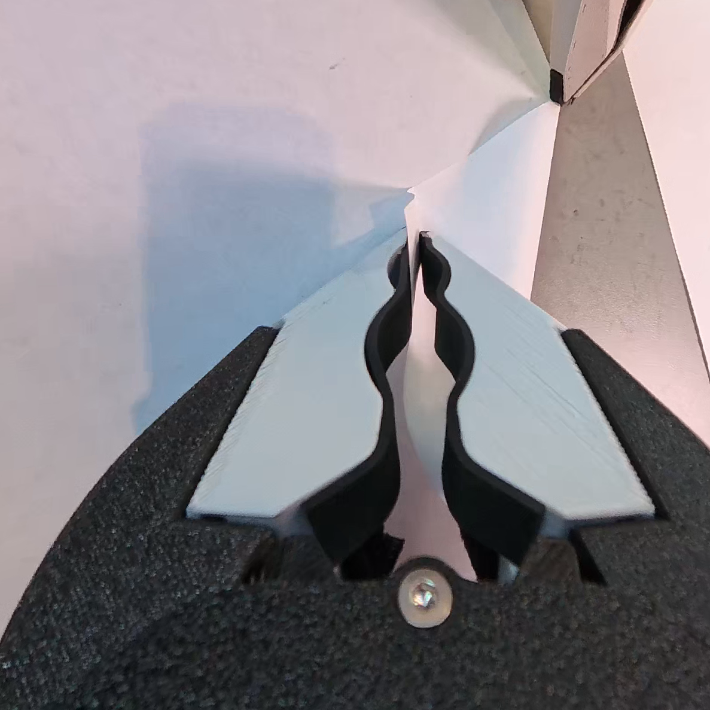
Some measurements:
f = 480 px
Estimate the camera's range to the point at (136, 386). (in cm) Roughly is fine.
13 centimetres
I'd like to know which is nearer the camera: the point at (121, 376) or the point at (584, 433).
the point at (584, 433)
I need to know which of the point at (249, 380) and the point at (639, 521) is farther from the camera.
the point at (249, 380)
Depth of the point at (468, 150) from the viewer? (in cm) Roughly is fine.
15 centimetres
